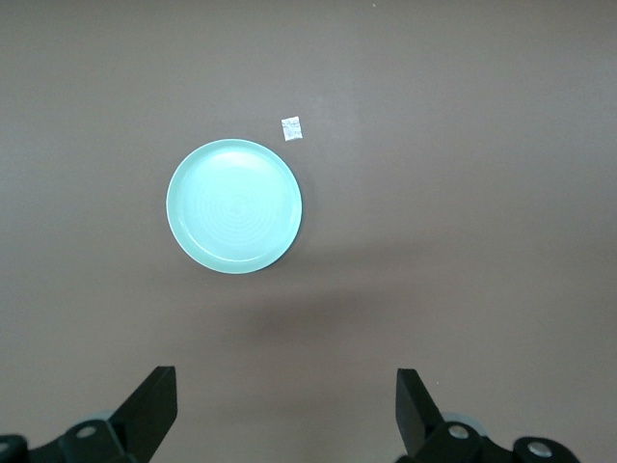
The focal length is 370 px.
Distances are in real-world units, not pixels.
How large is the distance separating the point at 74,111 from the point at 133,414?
1.707 feet

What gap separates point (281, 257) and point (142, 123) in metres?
0.264

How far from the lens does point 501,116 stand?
20.43 inches

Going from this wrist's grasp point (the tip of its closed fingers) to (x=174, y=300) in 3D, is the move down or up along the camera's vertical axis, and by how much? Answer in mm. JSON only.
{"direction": "down", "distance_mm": 32}

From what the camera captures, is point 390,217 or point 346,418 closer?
point 390,217

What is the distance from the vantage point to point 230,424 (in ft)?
1.886

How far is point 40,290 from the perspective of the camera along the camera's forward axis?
536 millimetres

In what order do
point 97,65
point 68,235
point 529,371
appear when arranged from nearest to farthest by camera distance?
1. point 97,65
2. point 68,235
3. point 529,371

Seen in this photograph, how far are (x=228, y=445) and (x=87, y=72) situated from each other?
0.578 m

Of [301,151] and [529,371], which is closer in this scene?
[301,151]

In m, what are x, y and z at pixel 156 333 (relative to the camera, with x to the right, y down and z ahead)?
(-0.229, 0.144, 0.551)

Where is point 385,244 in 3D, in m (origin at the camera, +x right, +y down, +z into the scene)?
(0.106, 0.013, 0.541)

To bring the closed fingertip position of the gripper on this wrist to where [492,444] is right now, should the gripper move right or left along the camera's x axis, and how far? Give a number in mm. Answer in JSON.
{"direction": "right", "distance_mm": 62}

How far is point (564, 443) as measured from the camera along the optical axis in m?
0.596

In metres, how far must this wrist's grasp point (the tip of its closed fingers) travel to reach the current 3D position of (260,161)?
0.393

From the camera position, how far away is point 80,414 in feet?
1.855

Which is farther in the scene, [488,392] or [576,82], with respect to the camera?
[488,392]

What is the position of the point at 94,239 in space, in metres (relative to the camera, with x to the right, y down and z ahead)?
(-0.308, 0.006, 0.528)

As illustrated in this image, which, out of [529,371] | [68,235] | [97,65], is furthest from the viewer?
[529,371]

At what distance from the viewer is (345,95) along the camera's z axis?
1.672 feet

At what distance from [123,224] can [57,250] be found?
10.4 centimetres

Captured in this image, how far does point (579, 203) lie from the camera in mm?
540

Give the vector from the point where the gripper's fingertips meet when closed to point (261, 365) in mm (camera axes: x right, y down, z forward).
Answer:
(-65, 133, 398)

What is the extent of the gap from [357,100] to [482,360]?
431mm

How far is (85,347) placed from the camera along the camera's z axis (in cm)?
55.0

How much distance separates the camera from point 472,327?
22.17 inches

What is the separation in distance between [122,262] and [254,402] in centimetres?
28.6
